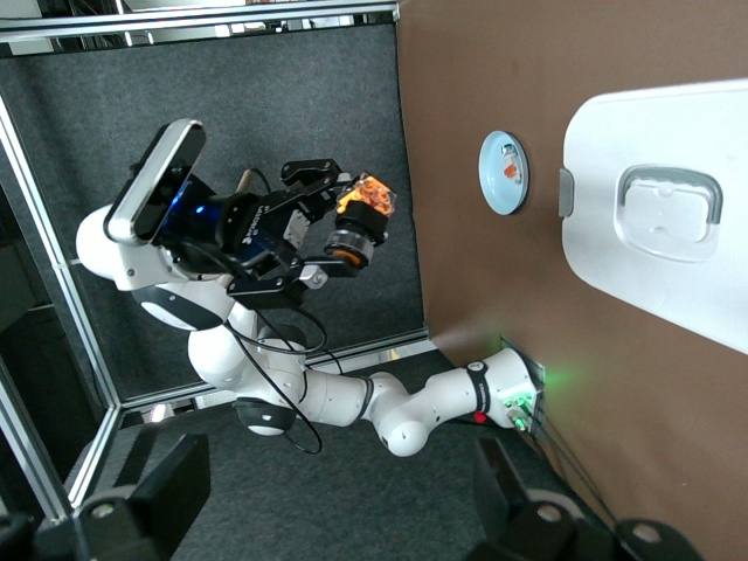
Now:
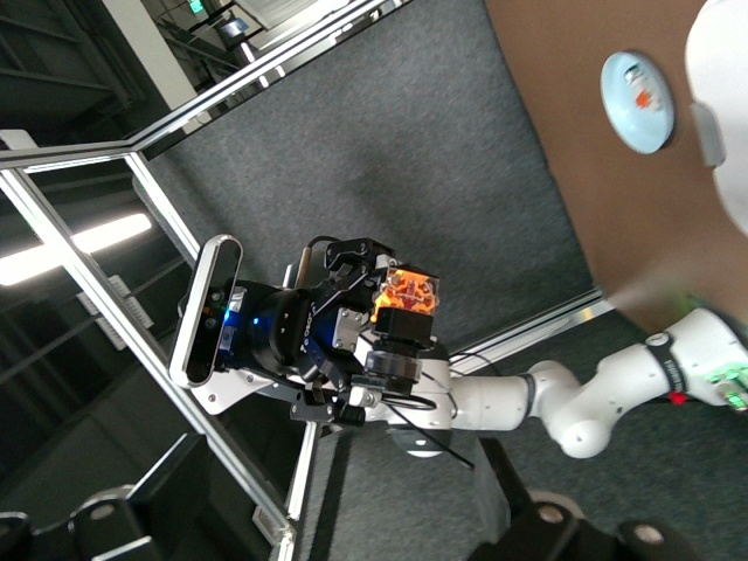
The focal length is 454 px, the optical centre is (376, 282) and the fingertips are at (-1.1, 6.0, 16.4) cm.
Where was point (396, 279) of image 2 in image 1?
[366, 183]
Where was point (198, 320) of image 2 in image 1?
[157, 182]
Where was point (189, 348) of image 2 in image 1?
[144, 203]
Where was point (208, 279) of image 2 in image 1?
[174, 150]
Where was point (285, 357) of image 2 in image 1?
[226, 245]
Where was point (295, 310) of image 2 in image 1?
[242, 209]
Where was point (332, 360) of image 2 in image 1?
[286, 245]
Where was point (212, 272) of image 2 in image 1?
[178, 146]
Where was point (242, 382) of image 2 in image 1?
[162, 269]
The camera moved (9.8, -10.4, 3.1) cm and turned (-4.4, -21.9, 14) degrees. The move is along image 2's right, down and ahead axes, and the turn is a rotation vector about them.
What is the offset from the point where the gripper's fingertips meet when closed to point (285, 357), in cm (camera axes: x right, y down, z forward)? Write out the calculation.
Same point in image 1: (226, 245)
Lens distortion: small
Corrected for the turn = (226, 245) rotated by (4.4, 21.9, -14) degrees = (394, 228)
Disparity in y = 228 - 357 = -129 px
Pixels from centre = 228 - 282 = -54 px
Depth = (focal length * move down - pixels from centre * move ahead) / disparity = (454 * (-10.4) - (-54) * 3.1) / (-129) = (-4721.6 - (-167.4)) / (-129) = -4554.2 / (-129) = 35.3 cm
Right of the camera = (x - centre x) * depth / focal length = (285 - 376) * 35.3 / 454 = -7.1 cm
Down from the camera = (y - centre y) * depth / focal length = (357 - 282) * 35.3 / 454 = 5.8 cm
Offset = (right, down, depth) - fingertips = (-7.1, 5.8, 35.3) - (-1.1, 6.0, 16.4) = (-6.0, -0.2, 18.9) cm
Between the fingers? no
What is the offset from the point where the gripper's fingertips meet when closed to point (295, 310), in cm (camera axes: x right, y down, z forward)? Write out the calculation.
Same point in image 1: (242, 209)
Lens distortion: small
Corrected for the turn = (242, 209) rotated by (4.4, 21.9, -14) degrees = (400, 190)
Disparity in y = 190 - 310 = -120 px
Pixels from centre = 190 - 282 = -92 px
Depth = (focal length * move down - pixels from centre * move ahead) / disparity = (454 * (-10.4) - (-92) * 3.1) / (-120) = (-4721.6 - (-285.2)) / (-120) = -4436.4 / (-120) = 37.0 cm
Right of the camera = (x - centre x) * depth / focal length = (295 - 376) * 37.0 / 454 = -6.6 cm
Down from the camera = (y - centre y) * depth / focal length = (310 - 282) * 37.0 / 454 = 2.3 cm
Offset = (right, down, depth) - fingertips = (-6.6, 2.3, 37.0) - (-1.1, 6.0, 16.4) = (-5.5, -3.7, 20.6) cm
Between the fingers? no
